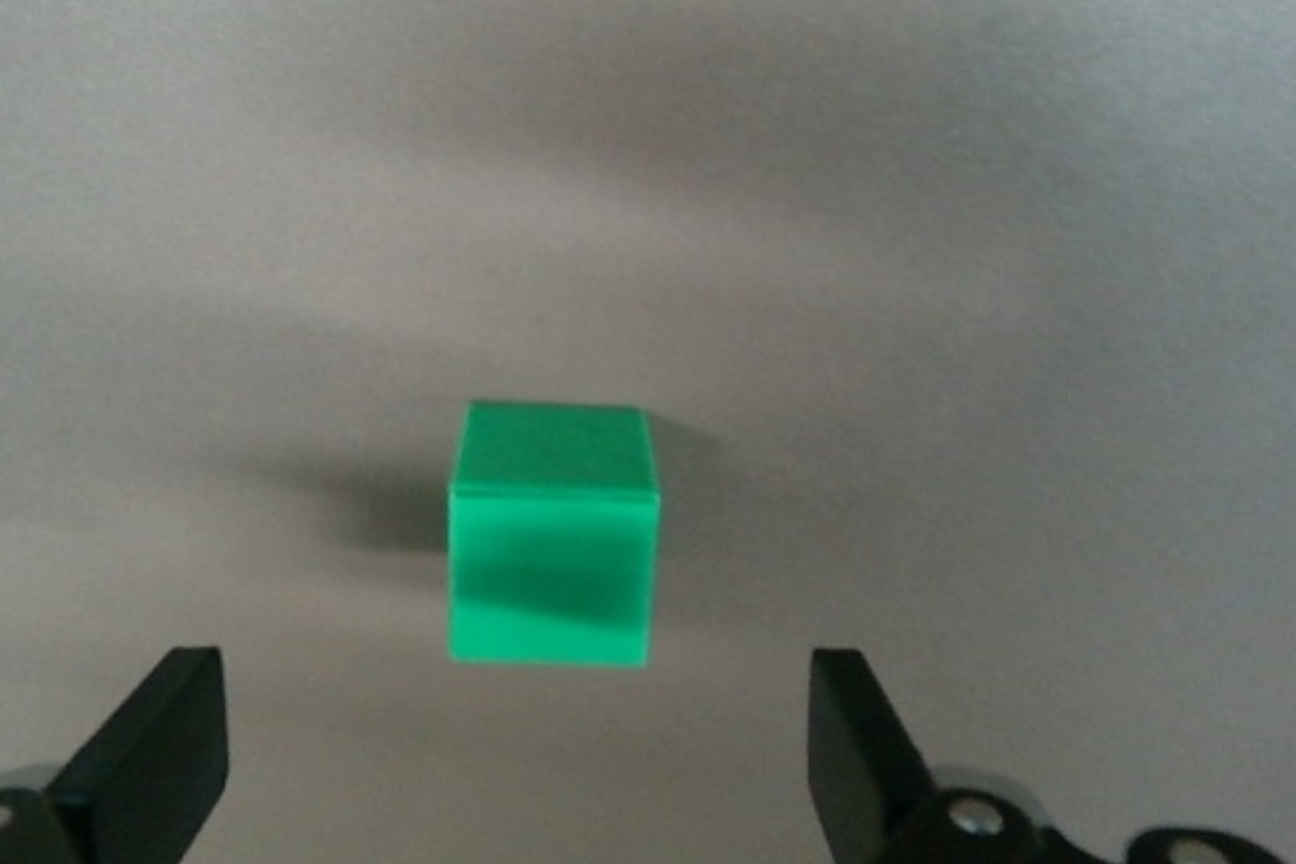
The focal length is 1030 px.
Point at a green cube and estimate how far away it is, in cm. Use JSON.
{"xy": [555, 531], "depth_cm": 16.0}
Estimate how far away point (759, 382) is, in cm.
19.2
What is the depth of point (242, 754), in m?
0.220
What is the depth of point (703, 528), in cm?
20.2
